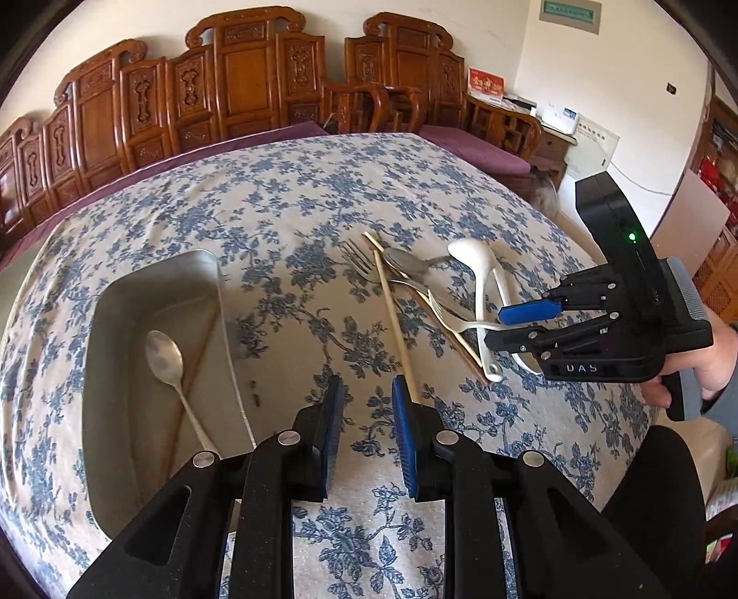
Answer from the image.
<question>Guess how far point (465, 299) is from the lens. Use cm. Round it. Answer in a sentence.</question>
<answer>Point (465, 299) is at a depth of 27 cm.</answer>
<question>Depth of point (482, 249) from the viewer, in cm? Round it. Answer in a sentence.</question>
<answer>From the lens, point (482, 249) is about 26 cm away.</answer>
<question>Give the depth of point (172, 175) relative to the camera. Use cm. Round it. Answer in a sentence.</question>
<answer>Relative to the camera, point (172, 175) sits at a depth of 43 cm.</answer>
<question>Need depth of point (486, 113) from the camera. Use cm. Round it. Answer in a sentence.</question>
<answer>Relative to the camera, point (486, 113) sits at a depth of 113 cm.</answer>
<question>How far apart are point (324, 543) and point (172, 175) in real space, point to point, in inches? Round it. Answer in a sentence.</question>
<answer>Measured in 3D, the distance from point (324, 543) to point (172, 175) is 25 in.</answer>
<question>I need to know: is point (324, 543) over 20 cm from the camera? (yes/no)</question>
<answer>No.</answer>
